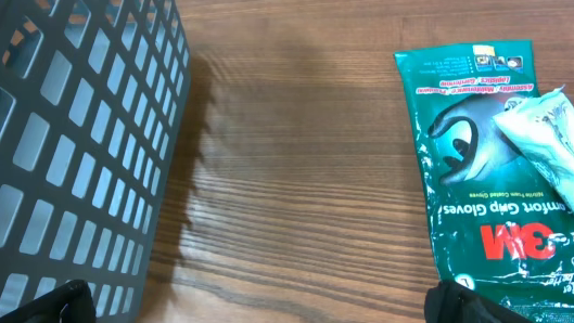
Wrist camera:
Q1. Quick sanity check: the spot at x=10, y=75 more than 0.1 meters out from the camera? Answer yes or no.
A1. Yes

